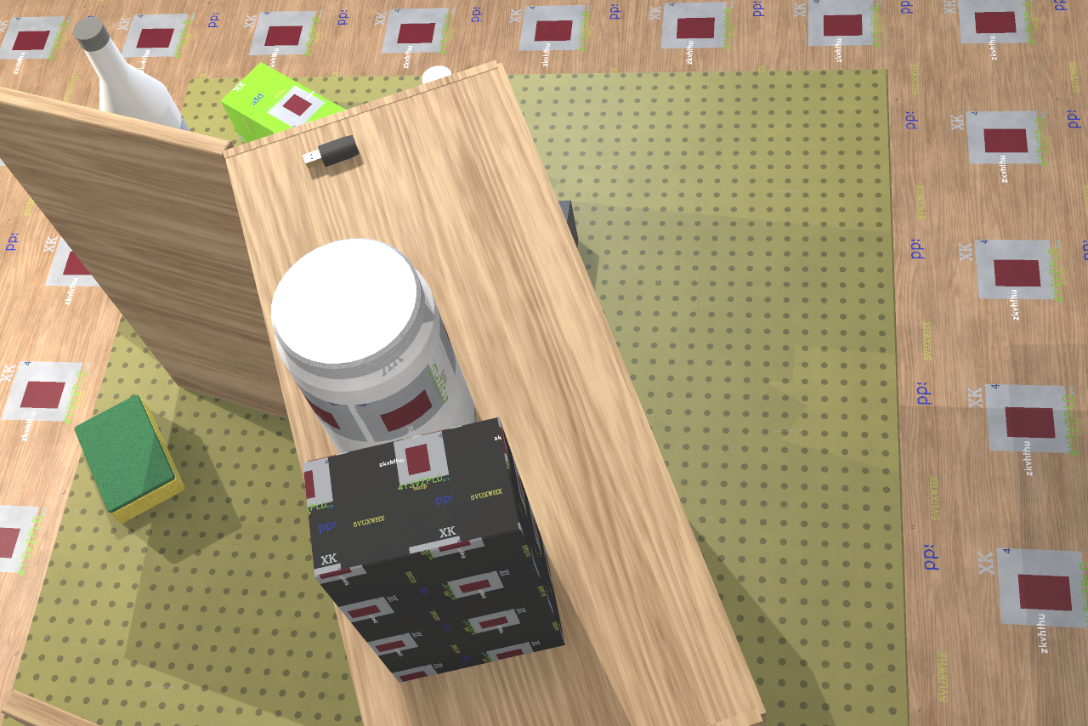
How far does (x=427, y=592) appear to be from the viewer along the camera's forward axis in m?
0.64

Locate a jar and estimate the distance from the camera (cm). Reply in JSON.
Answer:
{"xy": [368, 345], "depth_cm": 67.3}

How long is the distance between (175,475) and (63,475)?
99.0 cm

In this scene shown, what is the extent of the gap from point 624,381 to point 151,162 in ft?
1.39

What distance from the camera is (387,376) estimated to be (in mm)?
684

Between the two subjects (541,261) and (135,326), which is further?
(135,326)

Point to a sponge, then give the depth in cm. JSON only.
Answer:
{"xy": [128, 459], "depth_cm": 136.6}

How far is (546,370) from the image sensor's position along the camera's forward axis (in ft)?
2.72

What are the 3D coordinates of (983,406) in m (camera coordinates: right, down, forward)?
(0.691, 0.069, 2.086)

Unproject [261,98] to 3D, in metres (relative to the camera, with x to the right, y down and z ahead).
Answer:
(-0.327, -0.307, 1.534)

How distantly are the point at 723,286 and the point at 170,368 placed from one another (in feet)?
1.95

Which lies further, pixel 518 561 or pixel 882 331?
pixel 882 331

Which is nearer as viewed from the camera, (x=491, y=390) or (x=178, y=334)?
(x=491, y=390)

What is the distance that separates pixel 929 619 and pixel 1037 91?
1.02 meters

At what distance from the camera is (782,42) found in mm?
2504

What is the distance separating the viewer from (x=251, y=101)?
1533mm

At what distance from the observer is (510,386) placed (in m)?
0.83

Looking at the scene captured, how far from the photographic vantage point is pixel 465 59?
2.59 metres

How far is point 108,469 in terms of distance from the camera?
1.36 metres
